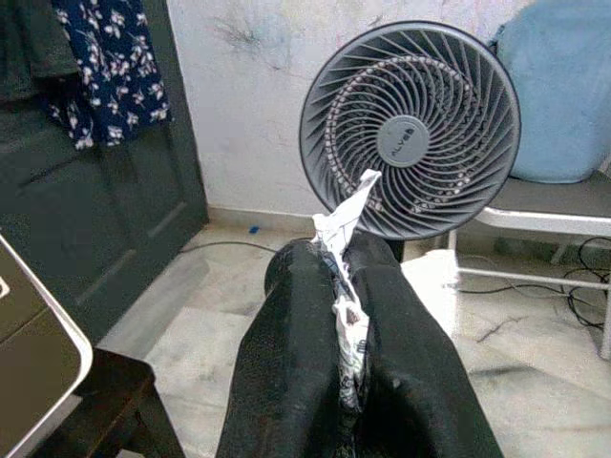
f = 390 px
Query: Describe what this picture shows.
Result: A black gripper with a crumpled white strip between its jaws points into a room with a round grey fan, a dark door with clothes hanging on it, and a blue object on a bench by a stained white wall.
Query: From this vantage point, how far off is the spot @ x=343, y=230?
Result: 87 mm
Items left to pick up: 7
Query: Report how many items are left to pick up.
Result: There are 7 items left to pick up.
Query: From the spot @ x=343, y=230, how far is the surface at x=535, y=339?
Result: 1102 mm
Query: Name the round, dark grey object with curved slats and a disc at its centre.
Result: It is a fan.
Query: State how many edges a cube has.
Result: A cube has 12 edges.
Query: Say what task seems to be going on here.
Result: The gripper seems to be holding or moving a crumpled, printed white strip.
